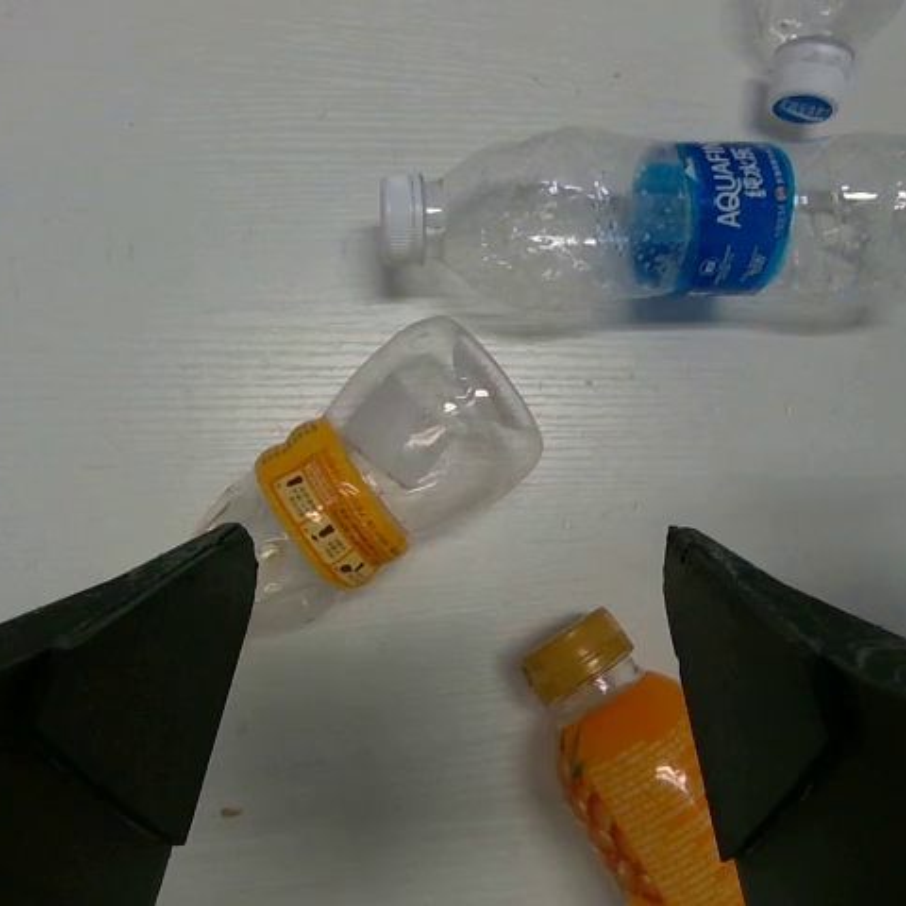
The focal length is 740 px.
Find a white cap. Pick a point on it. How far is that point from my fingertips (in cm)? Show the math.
Where the fingertips would meet: at (455, 543), depth ≈ 14.9 cm
White cap: at (812, 67), depth ≈ 30.4 cm
Forward = object depth − fingertip depth = 30.4 − 14.9 = 15.5 cm
Right of the fingertips ≈ 14.2 cm
Down from the fingertips ≈ -18.0 cm
Distance = √(forward² + right² + down²) = √(15.5² + 14.2² + (-18.0)²) = 27.7 cm
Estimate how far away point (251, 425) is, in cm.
28.1
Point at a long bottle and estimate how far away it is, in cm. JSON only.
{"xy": [565, 221], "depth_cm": 26.0}
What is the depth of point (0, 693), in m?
0.07
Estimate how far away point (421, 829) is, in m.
0.28
